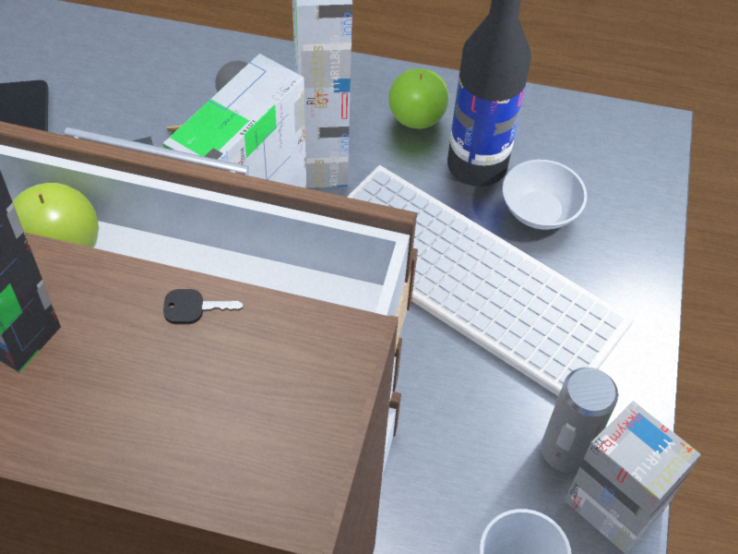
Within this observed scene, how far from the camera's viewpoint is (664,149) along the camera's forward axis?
1372 millimetres

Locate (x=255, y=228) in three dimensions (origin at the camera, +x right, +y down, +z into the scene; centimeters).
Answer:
(-8.5, -3.6, 80.9)

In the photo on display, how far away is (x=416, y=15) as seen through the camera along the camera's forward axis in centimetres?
249.2

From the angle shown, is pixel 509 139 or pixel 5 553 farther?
pixel 509 139

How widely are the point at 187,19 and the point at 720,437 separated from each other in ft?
4.771

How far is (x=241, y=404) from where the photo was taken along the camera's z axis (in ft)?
2.221

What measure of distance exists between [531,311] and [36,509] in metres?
0.669

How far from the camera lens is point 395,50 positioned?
242.6 centimetres

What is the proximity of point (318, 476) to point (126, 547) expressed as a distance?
0.472ft

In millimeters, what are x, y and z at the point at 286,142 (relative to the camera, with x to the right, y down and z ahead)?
(-91, -148, 1192)

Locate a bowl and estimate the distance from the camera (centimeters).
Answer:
(544,194), 131.9 centimeters

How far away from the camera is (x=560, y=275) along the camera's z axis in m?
1.240

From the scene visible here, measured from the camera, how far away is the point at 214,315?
713mm

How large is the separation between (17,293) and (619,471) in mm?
576

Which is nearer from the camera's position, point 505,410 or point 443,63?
point 505,410

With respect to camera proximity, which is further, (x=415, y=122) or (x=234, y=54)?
(x=234, y=54)

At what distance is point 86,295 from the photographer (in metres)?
0.719

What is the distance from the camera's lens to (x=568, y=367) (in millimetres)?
1169
